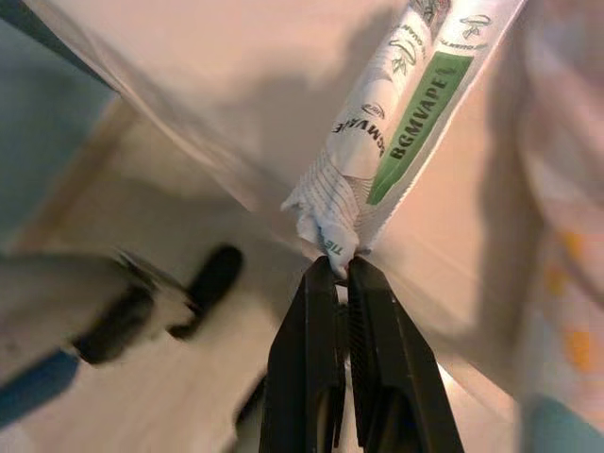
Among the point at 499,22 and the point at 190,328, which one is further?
the point at 190,328

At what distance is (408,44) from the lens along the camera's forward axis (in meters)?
0.123

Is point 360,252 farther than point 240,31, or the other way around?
point 240,31

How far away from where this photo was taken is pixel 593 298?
4.43 inches

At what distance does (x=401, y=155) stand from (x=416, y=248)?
77 mm

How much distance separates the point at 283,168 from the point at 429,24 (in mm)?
110

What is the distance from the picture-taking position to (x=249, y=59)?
23.1cm

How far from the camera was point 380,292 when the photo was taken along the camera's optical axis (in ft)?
0.269

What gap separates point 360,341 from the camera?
75 mm

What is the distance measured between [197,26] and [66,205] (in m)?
0.742

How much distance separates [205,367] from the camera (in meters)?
0.672

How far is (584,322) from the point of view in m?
0.113

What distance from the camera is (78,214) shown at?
84.6 centimetres

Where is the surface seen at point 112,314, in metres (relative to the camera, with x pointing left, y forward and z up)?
(0.179, 0.360, -0.088)

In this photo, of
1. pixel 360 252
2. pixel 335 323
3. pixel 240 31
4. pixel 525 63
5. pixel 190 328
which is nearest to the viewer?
pixel 335 323

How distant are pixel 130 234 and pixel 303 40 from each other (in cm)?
71.4

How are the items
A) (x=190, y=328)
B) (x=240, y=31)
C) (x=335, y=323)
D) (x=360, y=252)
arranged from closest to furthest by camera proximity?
(x=335, y=323), (x=360, y=252), (x=240, y=31), (x=190, y=328)

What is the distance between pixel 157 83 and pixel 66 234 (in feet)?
2.372

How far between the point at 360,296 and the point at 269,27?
0.207 m

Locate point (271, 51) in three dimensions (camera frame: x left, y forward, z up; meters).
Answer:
(0.018, 0.229, 0.103)

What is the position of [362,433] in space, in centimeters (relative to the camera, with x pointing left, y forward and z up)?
(-1.2, 7.3, -4.1)

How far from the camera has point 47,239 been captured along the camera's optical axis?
0.838 metres

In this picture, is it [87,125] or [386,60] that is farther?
[87,125]
